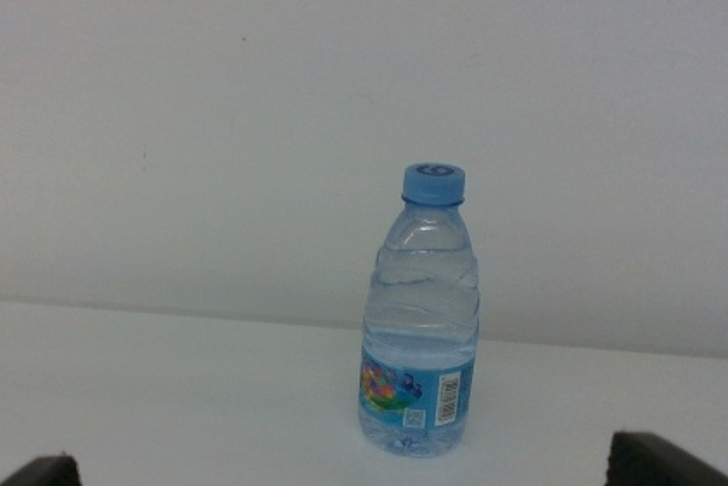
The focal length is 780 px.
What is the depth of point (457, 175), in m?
0.439
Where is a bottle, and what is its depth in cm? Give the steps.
Location: (424, 291)
Edge pixels: (413, 455), (430, 164)
Apparent size = sqrt((430 - 413)^2 + (455 - 164)^2) = 291 px
Physical size ≈ 17.3 cm
Distance = focal length * physical size / apparent size = 780 * 17.3 / 291 = 46.4 cm
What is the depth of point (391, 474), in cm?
46.2
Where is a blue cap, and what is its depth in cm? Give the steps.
Location: (431, 180)
Edge pixels: (403, 185), (464, 185)
Apparent size = 464 - 403 = 61 px
Physical size ≈ 3.4 cm
Distance = focal length * physical size / apparent size = 780 * 3.4 / 61 = 43.5 cm
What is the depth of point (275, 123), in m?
0.621
